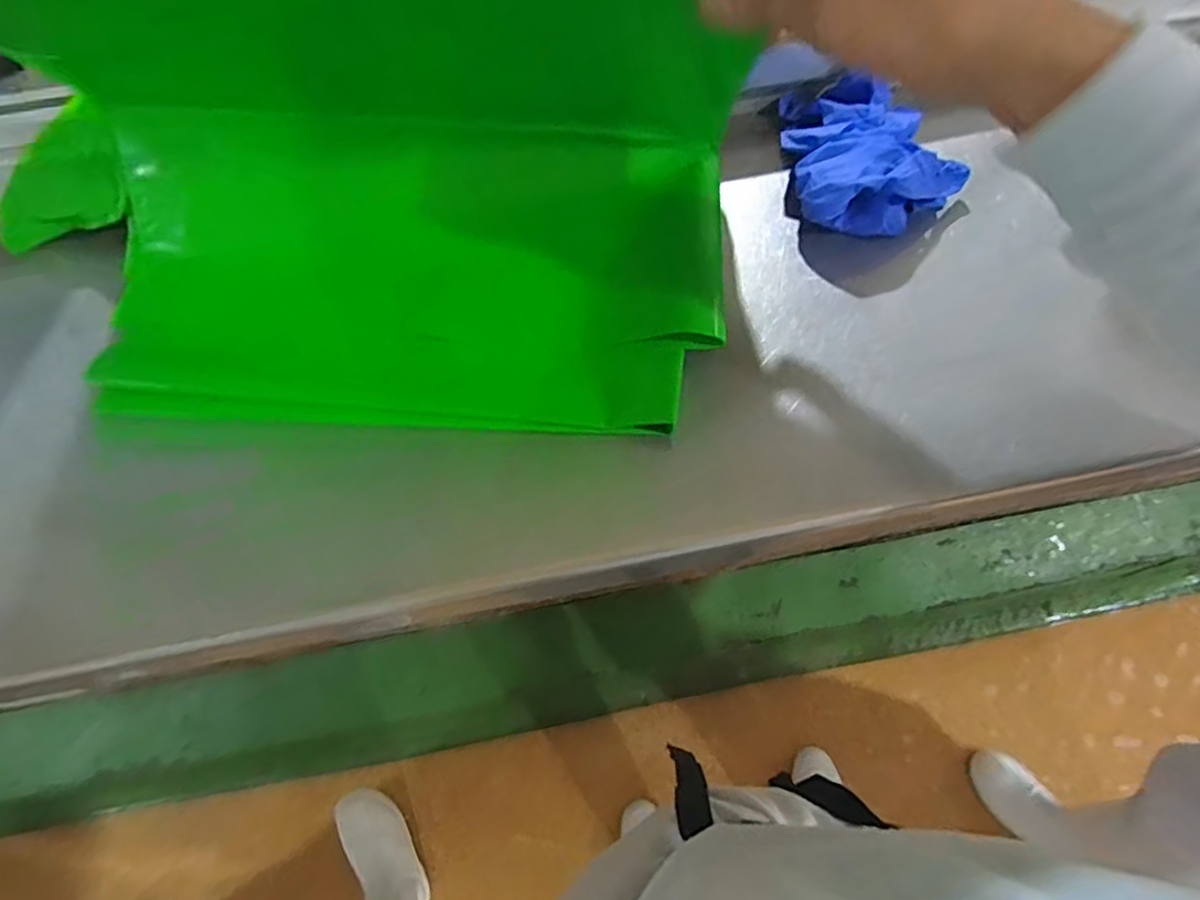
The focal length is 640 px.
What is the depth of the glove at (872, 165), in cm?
38.5
